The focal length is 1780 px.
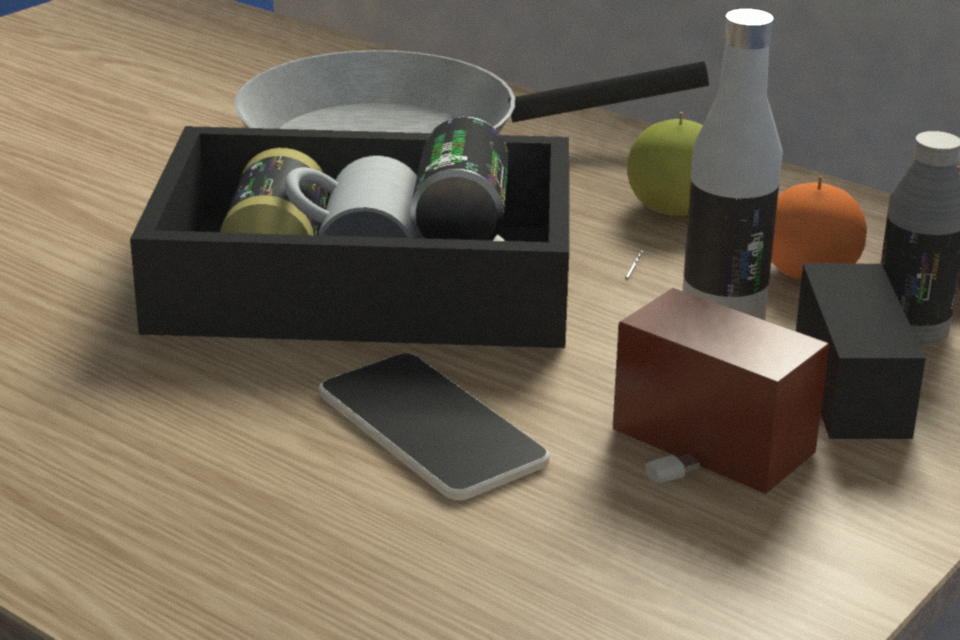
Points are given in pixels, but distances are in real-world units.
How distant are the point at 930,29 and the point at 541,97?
0.386 metres

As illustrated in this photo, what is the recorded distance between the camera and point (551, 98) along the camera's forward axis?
1.524 metres

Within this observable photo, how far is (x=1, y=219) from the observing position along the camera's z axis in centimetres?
140.9

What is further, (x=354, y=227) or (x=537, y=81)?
(x=537, y=81)

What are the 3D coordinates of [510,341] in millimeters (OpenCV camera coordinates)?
(21, 15, 1238)

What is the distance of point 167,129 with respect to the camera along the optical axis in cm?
157.4

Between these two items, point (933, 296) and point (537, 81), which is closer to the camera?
point (933, 296)

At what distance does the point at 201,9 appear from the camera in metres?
1.857

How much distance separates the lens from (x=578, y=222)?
1.417m

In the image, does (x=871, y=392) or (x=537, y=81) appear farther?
(x=537, y=81)

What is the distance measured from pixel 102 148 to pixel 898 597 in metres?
0.835

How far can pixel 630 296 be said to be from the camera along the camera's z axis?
130.8 cm

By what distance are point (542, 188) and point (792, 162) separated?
1.578 feet

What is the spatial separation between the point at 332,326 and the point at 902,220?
1.310ft

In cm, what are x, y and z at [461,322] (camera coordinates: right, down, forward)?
(-1.3, 0.2, 123.3)

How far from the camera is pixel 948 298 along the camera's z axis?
1239mm

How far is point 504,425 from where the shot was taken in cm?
113.4
